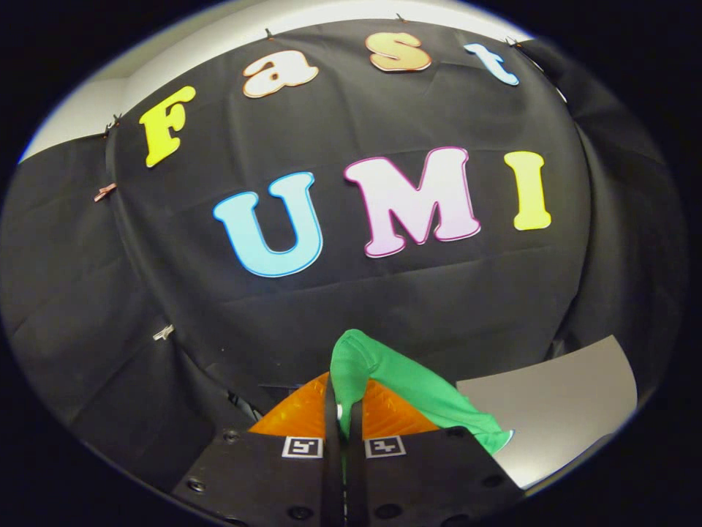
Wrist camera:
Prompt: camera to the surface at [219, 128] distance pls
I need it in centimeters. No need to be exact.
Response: 54 centimeters

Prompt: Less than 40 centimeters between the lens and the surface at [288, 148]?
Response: No

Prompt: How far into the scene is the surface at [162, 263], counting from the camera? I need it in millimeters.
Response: 693 millimeters

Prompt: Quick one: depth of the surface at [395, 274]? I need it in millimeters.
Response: 712 millimeters

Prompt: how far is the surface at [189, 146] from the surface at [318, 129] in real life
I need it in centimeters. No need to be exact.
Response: 43 centimeters

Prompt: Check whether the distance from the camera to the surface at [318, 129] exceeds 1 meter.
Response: No

